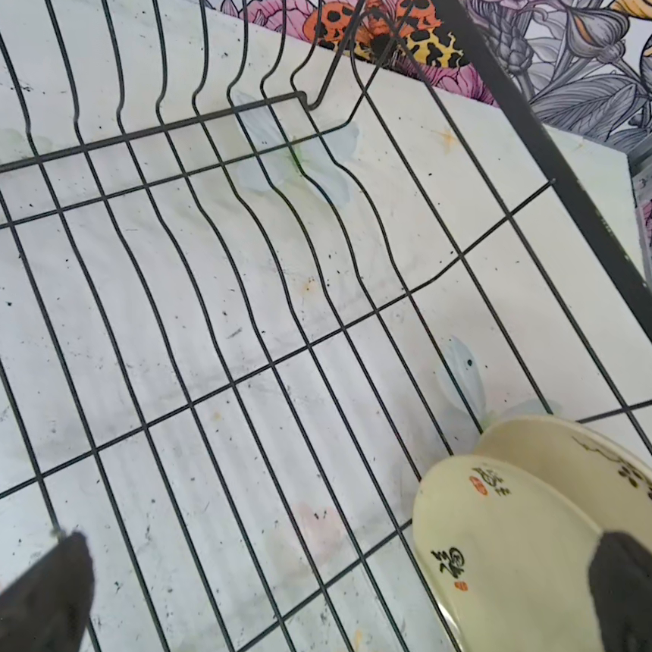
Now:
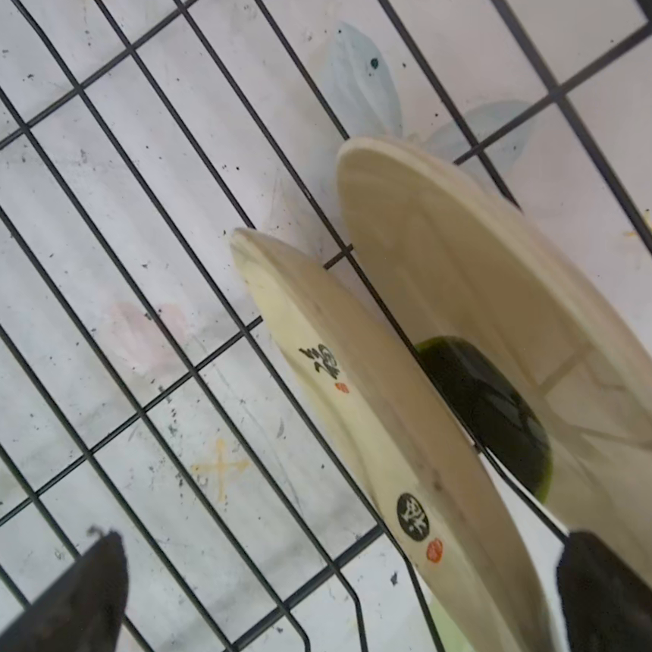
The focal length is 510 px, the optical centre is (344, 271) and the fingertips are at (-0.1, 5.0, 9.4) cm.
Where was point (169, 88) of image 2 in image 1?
[364, 357]
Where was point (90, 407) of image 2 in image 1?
[285, 578]
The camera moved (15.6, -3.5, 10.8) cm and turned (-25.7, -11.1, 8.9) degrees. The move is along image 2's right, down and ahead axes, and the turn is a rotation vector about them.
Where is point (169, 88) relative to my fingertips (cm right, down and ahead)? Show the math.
Same point in image 1: (364, 357)
Lens distortion: small
Without the rotation = (364, 357) rotated by (25.7, 11.1, -8.9) degrees = (464, 110)
Parallax in x = 464 - 169 = 295 px
Pixels from centre = 464 - 344 = 120 px
Depth = (focal length × move right - pixels from centre × move ahead) / parallax = (510 × 15.6 - 120 × 10.8) / 295 = (7956 - 1296) / 295 = 6660 / 295 = 22.6 cm
Right of the camera ≈ -7.8 cm
Down from the camera ≈ -7.6 cm
From the fingertips = (right, down, depth) - fingertips = (-7.8, -7.6, 22.6) - (-0.1, 5.0, 9.4) = (-7.7, -12.6, 13.2) cm
Between the fingers? no
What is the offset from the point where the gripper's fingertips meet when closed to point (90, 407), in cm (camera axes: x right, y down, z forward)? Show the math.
Same point in image 1: (285, 578)
Lens distortion: small
Without the rotation = (285, 578) rotated by (25.7, 11.1, -8.9) degrees = (412, 317)
Parallax in x = 412 - 90 = 322 px
Pixels from centre = 412 - 344 = 68 px
Depth = (focal length × move right - pixels from centre × move ahead) / parallax = (510 × 15.6 - 68 × 10.8) / 322 = (7956 - 734.4) / 322 = 7221.6 / 322 = 22.4 cm
Right of the camera ≈ -11.2 cm
Down from the camera ≈ 5.6 cm
From the fingertips = (right, down, depth) - fingertips = (-11.2, 5.6, 22.4) - (-0.1, 5.0, 9.4) = (-11.1, 0.6, 13.0) cm
Between the fingers? no
